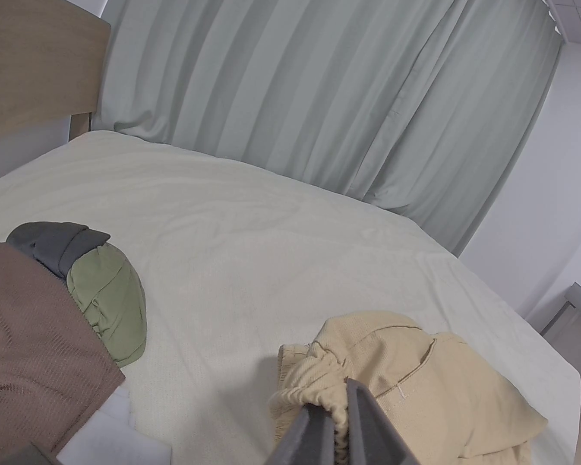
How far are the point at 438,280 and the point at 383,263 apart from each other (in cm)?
23.9

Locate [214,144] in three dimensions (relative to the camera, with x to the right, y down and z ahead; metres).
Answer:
(-0.367, -0.420, 1.052)

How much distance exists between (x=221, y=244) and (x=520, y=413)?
0.572 m

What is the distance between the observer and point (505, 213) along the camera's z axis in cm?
138.5

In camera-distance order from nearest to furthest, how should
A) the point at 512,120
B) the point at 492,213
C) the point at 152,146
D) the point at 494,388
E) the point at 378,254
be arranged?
1. the point at 494,388
2. the point at 378,254
3. the point at 152,146
4. the point at 512,120
5. the point at 492,213

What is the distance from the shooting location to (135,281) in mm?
244

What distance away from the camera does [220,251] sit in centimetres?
39.0

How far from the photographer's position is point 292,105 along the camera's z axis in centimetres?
103.3

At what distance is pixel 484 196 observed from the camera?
1469 mm

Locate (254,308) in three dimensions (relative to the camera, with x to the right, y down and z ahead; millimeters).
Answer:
(-51, 102, 300)

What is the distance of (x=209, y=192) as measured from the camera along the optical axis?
610 mm

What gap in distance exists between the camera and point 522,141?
1247 millimetres

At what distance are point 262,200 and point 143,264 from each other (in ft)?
1.441

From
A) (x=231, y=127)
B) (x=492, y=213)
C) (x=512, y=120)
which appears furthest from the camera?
(x=492, y=213)

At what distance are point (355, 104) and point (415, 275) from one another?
3.116 feet

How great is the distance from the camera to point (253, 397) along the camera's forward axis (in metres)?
0.187

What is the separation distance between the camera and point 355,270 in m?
0.486

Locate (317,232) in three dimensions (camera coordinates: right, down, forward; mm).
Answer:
(74, 1, 610)

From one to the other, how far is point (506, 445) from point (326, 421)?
1.151 ft

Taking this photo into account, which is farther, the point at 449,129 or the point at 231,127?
the point at 449,129

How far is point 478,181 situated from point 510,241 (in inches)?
23.41

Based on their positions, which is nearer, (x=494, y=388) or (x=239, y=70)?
(x=494, y=388)
